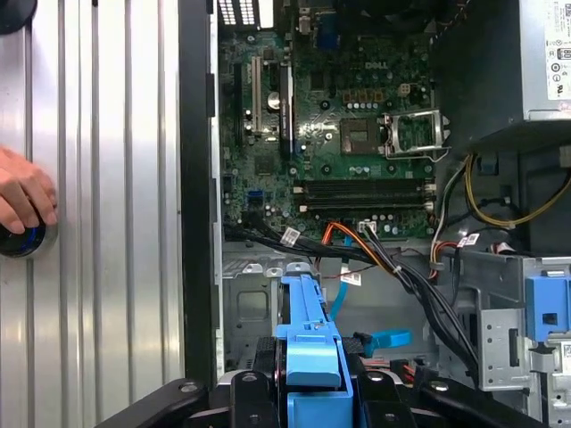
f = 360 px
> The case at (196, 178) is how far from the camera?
0.247 meters.
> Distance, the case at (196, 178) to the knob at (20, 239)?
0.268 meters.
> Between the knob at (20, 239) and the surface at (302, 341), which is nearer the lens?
The surface at (302, 341).
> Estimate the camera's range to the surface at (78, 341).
0.418 meters.
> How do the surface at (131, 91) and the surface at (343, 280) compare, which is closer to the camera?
The surface at (343, 280).
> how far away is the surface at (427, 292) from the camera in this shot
0.329 meters.
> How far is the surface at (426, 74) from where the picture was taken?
0.409 meters.
